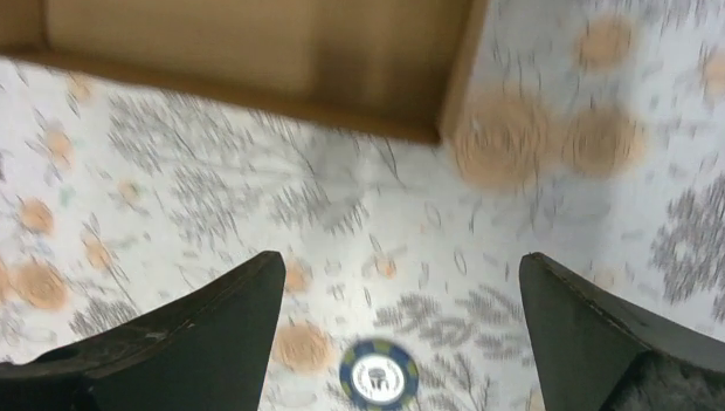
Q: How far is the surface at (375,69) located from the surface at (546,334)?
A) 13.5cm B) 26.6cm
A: A)
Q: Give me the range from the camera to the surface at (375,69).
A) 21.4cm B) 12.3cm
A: A)
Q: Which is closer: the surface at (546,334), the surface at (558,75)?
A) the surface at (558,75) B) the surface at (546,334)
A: B)
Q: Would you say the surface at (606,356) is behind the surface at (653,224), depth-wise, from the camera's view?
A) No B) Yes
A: A)
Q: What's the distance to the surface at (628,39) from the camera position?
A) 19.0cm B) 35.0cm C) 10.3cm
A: A)
